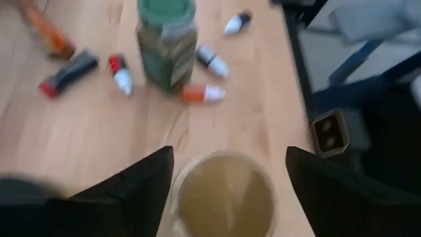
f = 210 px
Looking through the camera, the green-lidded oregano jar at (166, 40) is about 0.171 meters away.
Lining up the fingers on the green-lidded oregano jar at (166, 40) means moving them 0.048 meters to the left and 0.057 meters up.
